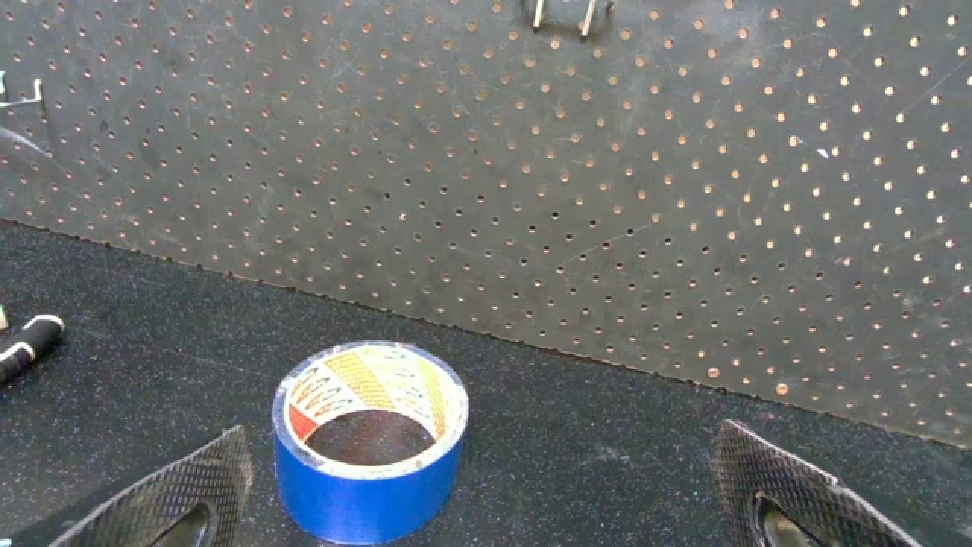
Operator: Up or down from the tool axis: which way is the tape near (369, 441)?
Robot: down
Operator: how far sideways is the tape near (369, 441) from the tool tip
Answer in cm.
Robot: 6.7 cm to the left
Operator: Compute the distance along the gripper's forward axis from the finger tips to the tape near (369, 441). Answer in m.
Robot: about 0.128 m
